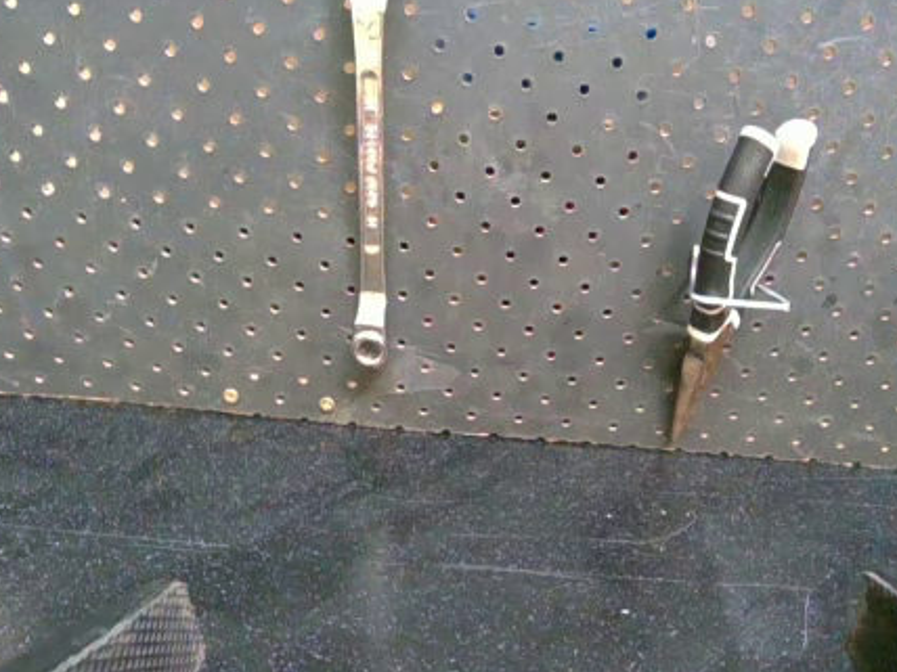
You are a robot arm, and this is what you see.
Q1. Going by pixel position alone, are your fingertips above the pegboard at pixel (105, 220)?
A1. no

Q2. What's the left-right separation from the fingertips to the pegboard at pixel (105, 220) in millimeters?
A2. 204 mm left

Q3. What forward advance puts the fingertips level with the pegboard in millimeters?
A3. 251 mm

